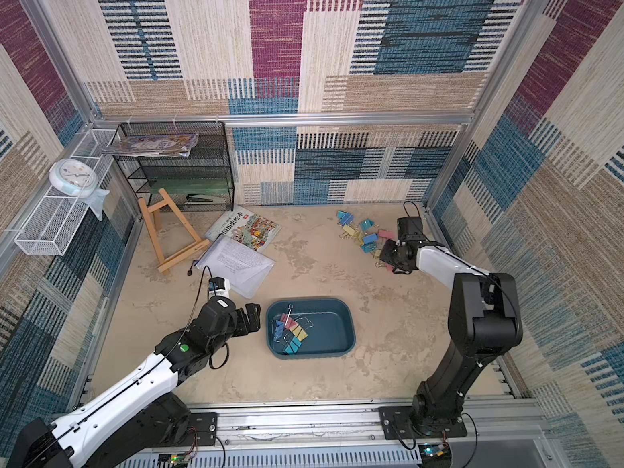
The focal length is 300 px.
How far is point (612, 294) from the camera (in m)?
0.60
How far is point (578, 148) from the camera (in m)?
0.65
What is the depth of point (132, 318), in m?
0.95
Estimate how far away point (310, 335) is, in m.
0.89
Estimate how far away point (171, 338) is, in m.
0.59
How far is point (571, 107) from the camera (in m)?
0.66
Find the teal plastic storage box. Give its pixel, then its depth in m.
(335, 338), 0.893 m
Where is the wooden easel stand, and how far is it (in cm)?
(200, 244), 105.0 cm
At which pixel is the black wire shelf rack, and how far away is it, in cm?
(204, 175), 113.9 cm
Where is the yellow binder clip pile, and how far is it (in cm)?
(349, 230), 114.0 cm
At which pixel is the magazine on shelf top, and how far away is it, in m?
(173, 145), 0.887 m
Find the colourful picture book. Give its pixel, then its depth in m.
(256, 231), 1.139 m
